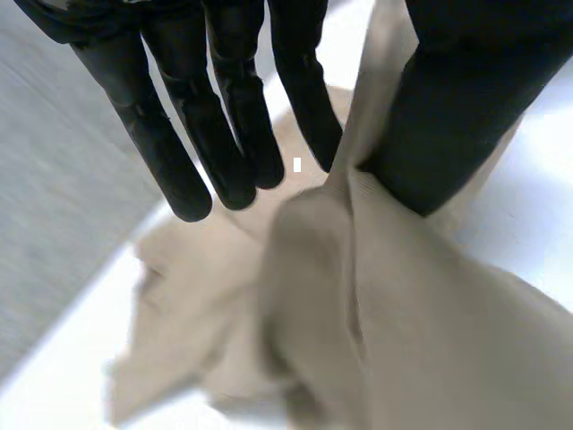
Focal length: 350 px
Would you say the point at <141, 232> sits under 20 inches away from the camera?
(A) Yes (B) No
B

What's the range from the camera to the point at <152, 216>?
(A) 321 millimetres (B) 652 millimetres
B

